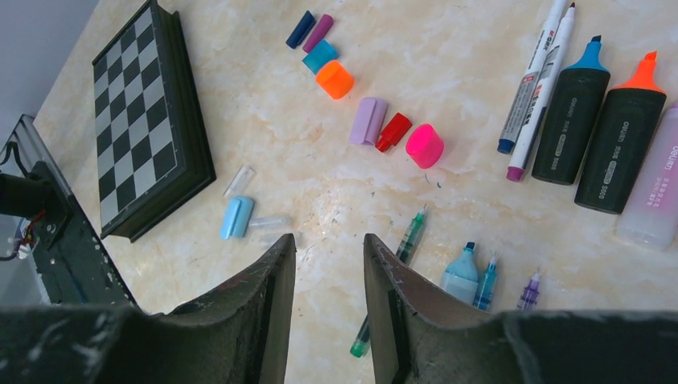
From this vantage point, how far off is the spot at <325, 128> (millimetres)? 328 millimetres.
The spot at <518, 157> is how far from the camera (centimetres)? 22.9 centimetres.
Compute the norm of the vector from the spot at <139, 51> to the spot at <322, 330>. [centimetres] 44.5 centimetres.
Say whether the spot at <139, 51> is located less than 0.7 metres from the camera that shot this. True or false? True.
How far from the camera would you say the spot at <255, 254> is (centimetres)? 33.3 centimetres.
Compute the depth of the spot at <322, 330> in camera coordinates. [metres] 0.280 metres.
